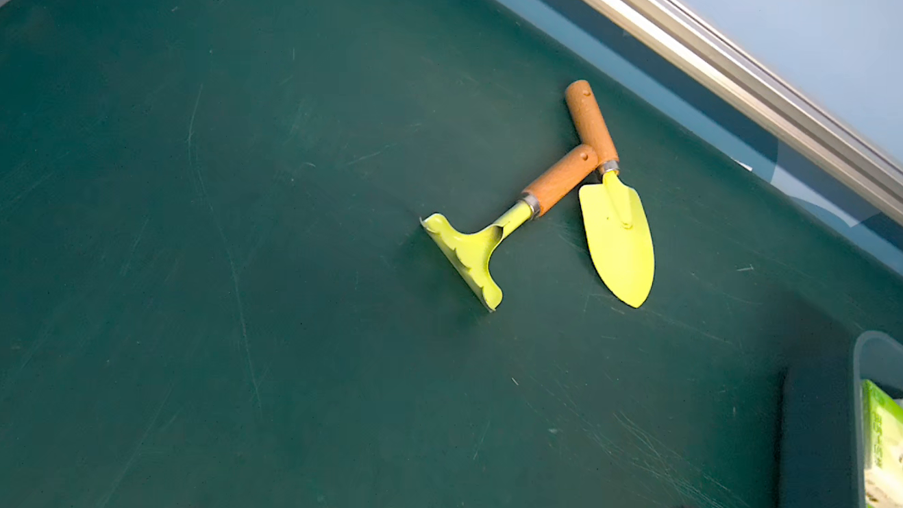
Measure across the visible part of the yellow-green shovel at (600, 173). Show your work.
Actual span ≈ 17.7 cm
Endpoints: (576, 82), (637, 306)
Span in the image = √((637 - 576)² + (306 - 82)²) = 232 px
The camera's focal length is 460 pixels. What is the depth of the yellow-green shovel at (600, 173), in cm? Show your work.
Distance from the camera = focal length × actual span / span in the image = 460 × 17.7 / 232 = 35.1 cm
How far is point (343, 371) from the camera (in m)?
0.25
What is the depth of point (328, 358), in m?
0.25
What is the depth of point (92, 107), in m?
0.25
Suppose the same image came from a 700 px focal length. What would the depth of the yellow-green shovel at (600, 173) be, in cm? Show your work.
Distance from the camera = focal length × actual span / span in the image = 700 × 17.7 / 232 = 53.4 cm
